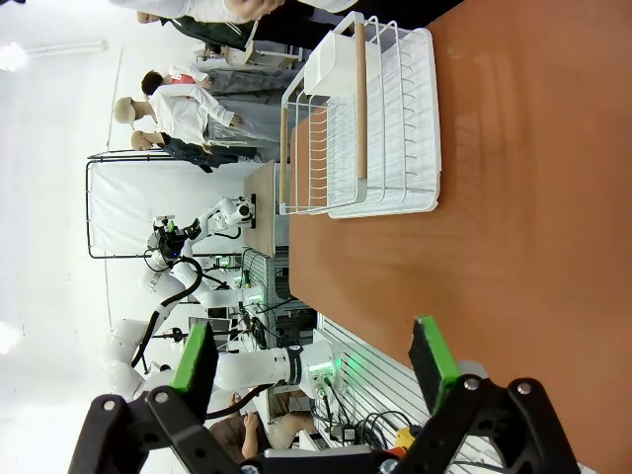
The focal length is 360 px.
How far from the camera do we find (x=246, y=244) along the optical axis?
2.82 meters

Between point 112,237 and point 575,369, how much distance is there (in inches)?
138.34

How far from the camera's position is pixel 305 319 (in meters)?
2.55

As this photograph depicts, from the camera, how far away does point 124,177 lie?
295.5 centimetres

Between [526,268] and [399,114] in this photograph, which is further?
[399,114]

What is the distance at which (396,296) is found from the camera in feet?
2.12

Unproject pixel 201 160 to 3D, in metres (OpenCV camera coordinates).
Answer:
(-0.951, -0.692, 2.813)

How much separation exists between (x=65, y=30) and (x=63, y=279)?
3391 millimetres

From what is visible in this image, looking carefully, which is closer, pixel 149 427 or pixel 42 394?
pixel 149 427

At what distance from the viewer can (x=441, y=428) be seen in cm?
8.1

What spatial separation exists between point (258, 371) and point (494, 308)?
2.581 ft

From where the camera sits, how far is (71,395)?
140.84 inches

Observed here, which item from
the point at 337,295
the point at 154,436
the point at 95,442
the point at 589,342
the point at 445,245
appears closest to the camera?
the point at 95,442

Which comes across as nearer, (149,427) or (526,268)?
(149,427)

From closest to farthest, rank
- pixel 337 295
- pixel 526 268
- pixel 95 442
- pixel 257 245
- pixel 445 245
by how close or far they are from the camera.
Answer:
1. pixel 95 442
2. pixel 526 268
3. pixel 445 245
4. pixel 337 295
5. pixel 257 245

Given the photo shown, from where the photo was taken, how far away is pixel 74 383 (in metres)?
3.62

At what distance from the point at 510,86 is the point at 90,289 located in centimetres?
461.8

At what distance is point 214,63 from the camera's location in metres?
3.35

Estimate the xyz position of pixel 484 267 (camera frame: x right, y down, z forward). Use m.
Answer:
(0.226, 0.031, 0.448)

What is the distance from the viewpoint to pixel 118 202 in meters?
2.98

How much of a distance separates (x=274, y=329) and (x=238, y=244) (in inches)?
60.42

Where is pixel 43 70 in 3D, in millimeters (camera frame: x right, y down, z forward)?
(-3807, -2420, 3504)

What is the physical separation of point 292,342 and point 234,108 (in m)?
1.60
